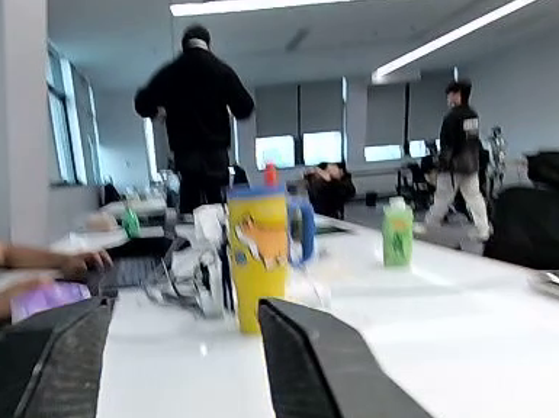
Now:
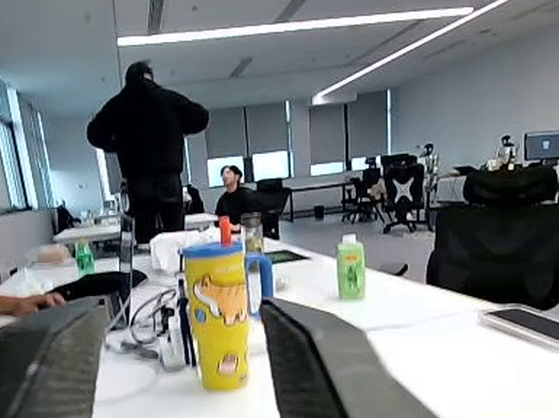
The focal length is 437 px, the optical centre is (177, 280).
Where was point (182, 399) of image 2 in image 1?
[218, 342]
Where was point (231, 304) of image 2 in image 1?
[272, 248]
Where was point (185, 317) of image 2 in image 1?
[225, 261]
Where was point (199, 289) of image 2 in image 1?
[241, 231]
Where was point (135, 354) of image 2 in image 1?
[176, 305]
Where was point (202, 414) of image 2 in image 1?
[237, 352]
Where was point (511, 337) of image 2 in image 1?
out of view
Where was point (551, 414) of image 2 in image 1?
out of view
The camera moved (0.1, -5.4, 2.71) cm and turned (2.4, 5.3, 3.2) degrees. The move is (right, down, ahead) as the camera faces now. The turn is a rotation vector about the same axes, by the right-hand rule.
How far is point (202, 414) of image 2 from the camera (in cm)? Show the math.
In image 1: (237, 352)
Lens distortion: small
With the camera's turn undone = (237, 352) rotated by (-2.4, -5.3, -3.2) degrees = (201, 368)
Parallax in y = 368 - 414 = -46 px
Pixels from centre = 368 - 280 = 88 px
Depth = (focal length × move down - pixels from centre × move ahead) / parallax = (437 × (-5.4) - 88 × 2.71) / (-46) = (-2359.8 - 238.48) / (-46) = -2598.28 / (-46) = 56.5 cm
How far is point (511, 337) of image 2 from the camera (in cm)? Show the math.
In image 1: out of view, so can't triangulate
Depth ≈ 67.3 cm
